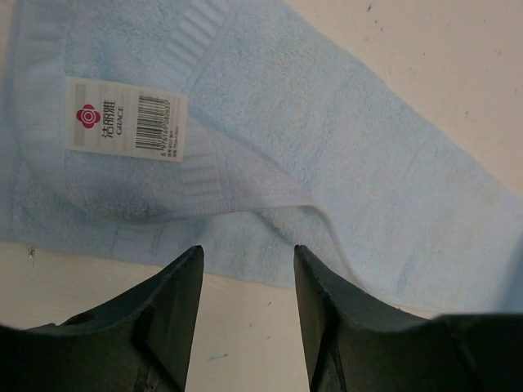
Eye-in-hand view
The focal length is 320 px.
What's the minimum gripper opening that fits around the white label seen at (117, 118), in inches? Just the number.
1.3
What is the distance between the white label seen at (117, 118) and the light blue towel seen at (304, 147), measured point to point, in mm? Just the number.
117
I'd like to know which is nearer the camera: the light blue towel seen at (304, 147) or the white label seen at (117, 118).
white label
